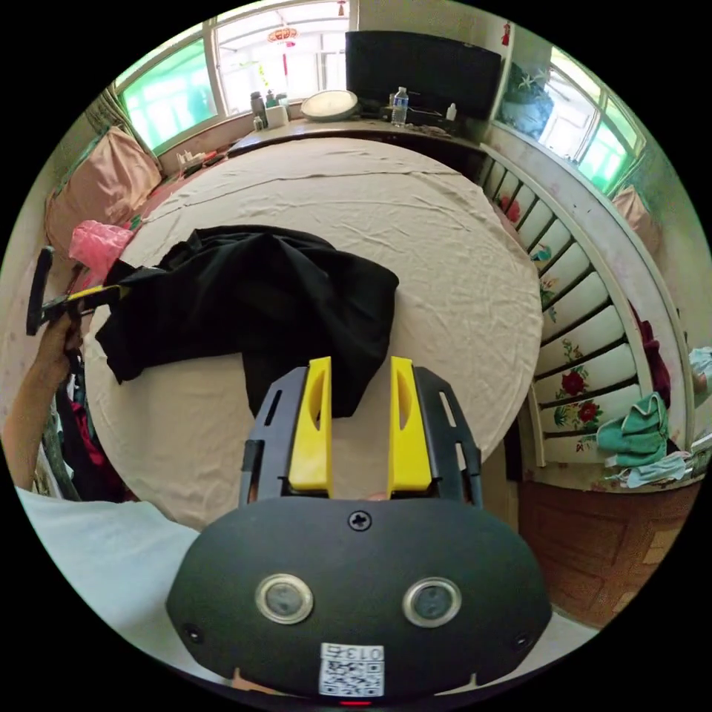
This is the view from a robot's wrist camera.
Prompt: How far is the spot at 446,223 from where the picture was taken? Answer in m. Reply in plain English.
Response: Around 0.380 m.

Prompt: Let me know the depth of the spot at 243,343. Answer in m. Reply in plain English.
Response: Estimated at 0.261 m.

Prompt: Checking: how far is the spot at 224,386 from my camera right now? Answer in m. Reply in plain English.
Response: 0.258 m, roughly.

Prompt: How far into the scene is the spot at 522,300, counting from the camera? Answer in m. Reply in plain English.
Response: It's roughly 0.319 m from the lens.

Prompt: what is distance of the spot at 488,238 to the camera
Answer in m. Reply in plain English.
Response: I'd say 0.372 m.

